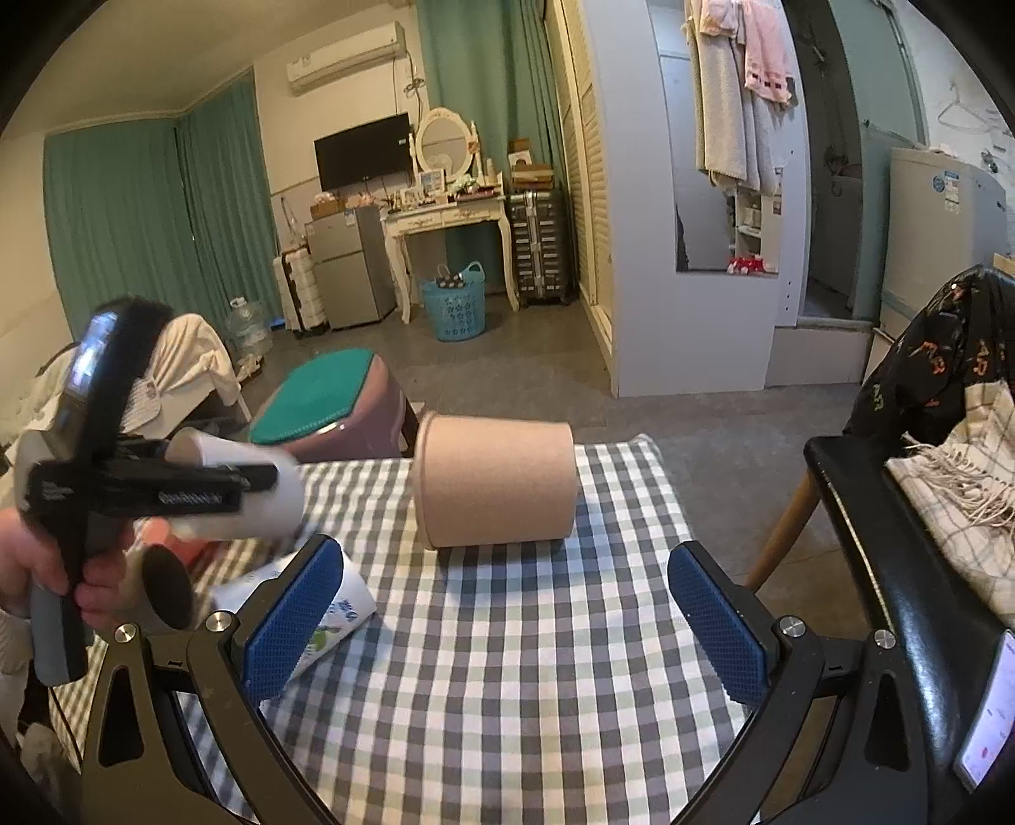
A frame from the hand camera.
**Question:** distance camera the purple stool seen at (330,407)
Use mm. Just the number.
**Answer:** 555

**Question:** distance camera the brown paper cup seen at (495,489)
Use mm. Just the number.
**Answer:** 208

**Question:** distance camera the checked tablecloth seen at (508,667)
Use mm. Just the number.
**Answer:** 179

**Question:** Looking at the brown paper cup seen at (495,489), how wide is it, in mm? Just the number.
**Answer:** 90

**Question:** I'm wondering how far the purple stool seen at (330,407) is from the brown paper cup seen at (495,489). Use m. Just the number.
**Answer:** 0.440

